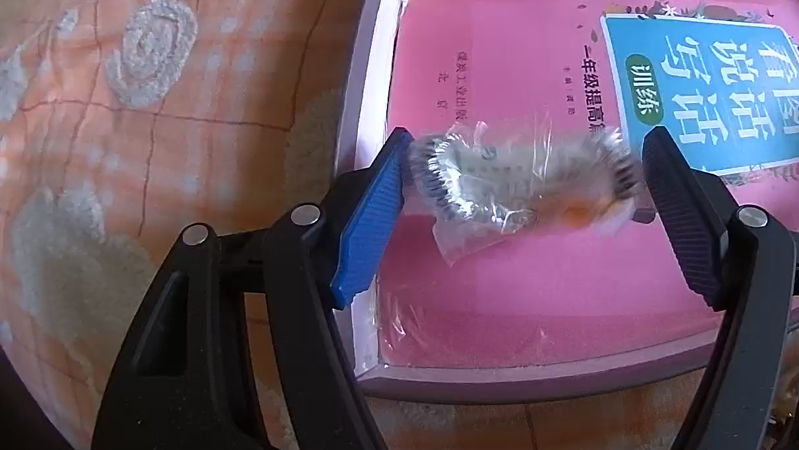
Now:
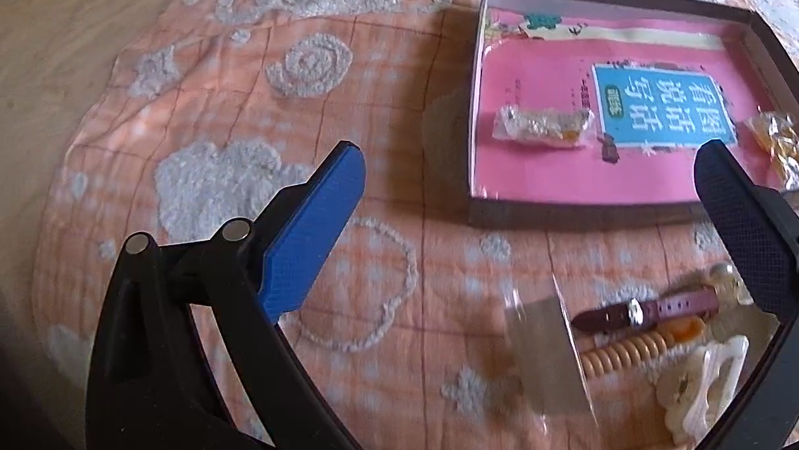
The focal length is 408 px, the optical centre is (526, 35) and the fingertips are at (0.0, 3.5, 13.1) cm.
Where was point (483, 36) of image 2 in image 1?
out of view
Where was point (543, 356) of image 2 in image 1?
out of view
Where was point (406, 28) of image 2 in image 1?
out of view
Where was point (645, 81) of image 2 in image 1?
[693, 44]
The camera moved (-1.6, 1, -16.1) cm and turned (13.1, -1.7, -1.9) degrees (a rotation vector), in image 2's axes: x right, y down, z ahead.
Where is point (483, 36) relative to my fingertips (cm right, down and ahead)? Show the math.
Same point in image 1: out of view, so can't triangulate
Depth ≈ 34.1 cm
Right of the camera = (x - centre x) × depth / focal length = (483 - 526) × 34.1 / 408 = -3.6 cm
Down from the camera = (y - centre y) × depth / focal length = (36 - 35) × 34.1 / 408 = 0.1 cm
From the fingertips = (right, down, depth) - fingertips = (-3.6, 0.1, 34.1) - (0.0, 3.5, 13.1) = (-3.6, -3.4, 21.0) cm
Would closing now pinch that exact spot? no
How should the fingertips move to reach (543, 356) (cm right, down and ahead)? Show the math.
Same point in image 1: out of view, so can't triangulate
Depth ≈ 15.9 cm
Right of the camera ≈ 0.9 cm
Down from the camera ≈ 16.2 cm
From the fingertips = (right, down, depth) - fingertips = (0.9, 16.2, 15.9) - (0.0, 3.5, 13.1) = (0.9, 12.7, 2.8) cm
Would closing now pinch that exact spot? no
